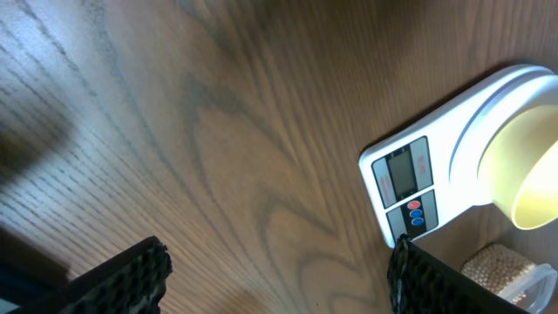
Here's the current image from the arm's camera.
the pale yellow bowl at 518,169 from gripper fingertips ... 230 millimetres
the white scale at 419,166 L/R ... right
TCP to the white scale at 419,166 along tool axis ... 160 millimetres
